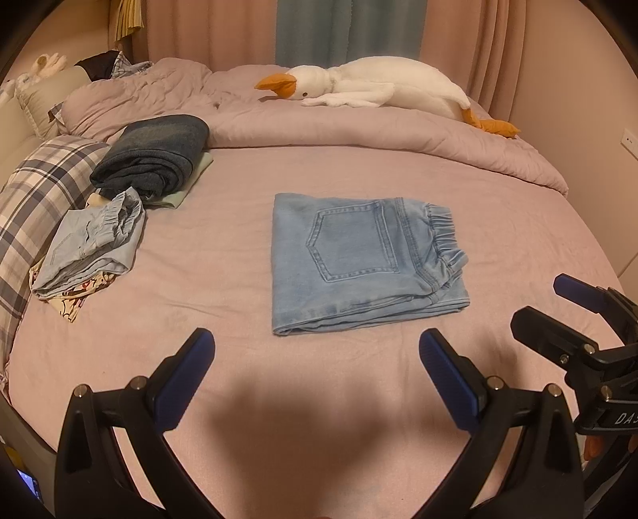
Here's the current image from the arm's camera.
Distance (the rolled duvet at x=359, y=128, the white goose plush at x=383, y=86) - 23.0 centimeters.
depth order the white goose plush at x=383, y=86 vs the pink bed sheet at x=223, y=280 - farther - The white goose plush.
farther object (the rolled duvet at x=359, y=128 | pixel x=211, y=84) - Pixel x=211, y=84.
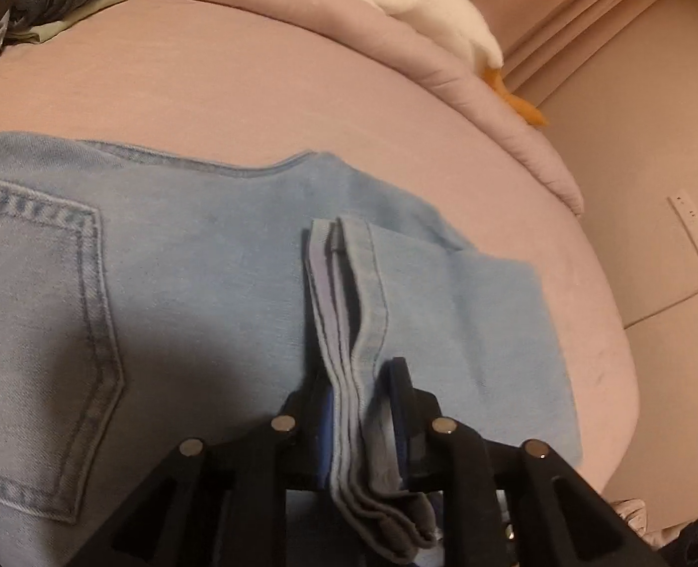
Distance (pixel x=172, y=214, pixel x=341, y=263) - 7.6 centimeters.
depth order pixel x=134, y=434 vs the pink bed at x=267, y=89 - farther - The pink bed at x=267, y=89.
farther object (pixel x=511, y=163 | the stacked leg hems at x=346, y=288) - Pixel x=511, y=163.
